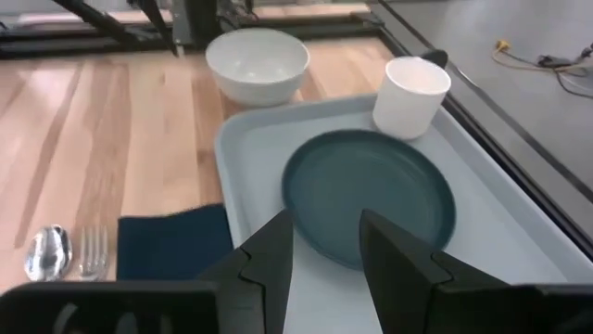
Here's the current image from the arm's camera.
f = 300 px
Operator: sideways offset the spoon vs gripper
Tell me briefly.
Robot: Maybe 25.1 cm left.
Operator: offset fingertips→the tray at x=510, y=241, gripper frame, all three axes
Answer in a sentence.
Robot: It's 23.7 cm right, 14.8 cm down and 20.4 cm forward.
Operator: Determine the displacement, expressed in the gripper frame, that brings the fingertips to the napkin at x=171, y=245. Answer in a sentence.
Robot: The fingertips will meet the napkin at x=171, y=245 after a gripper-frame move of 14.1 cm left, 12.6 cm down and 16.5 cm forward.
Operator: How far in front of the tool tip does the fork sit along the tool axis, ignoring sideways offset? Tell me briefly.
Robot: 17.2 cm ahead.
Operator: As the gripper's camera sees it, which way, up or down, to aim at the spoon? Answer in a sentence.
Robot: Go down.
